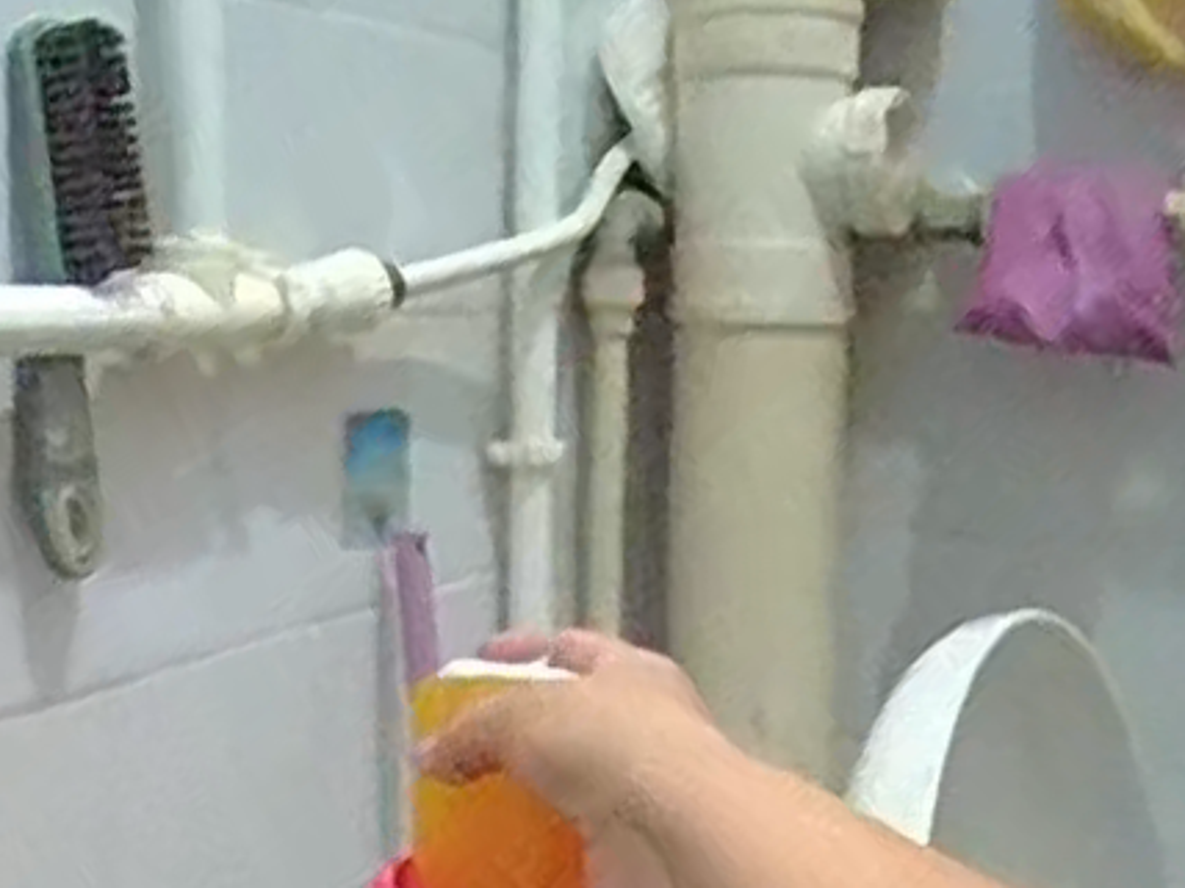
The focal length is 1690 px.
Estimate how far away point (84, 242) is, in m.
0.651
